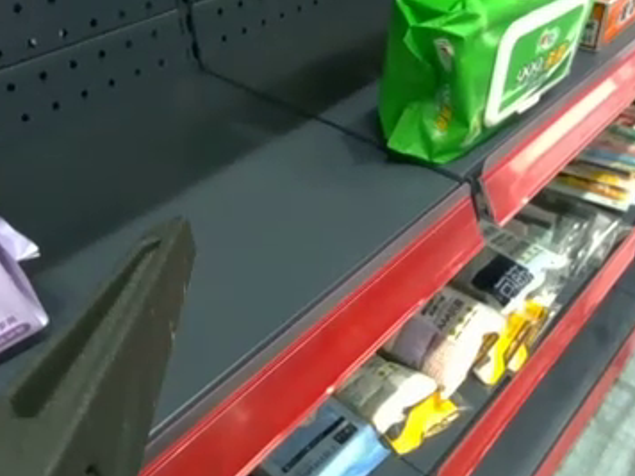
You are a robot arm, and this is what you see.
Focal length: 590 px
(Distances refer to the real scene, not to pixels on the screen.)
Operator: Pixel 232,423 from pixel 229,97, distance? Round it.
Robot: About 32 cm.
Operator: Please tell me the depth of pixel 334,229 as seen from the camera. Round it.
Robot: About 37 cm.
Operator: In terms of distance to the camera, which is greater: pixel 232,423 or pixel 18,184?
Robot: Pixel 18,184.
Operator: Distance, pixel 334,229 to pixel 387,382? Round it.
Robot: About 42 cm.
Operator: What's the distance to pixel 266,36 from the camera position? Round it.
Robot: About 63 cm.
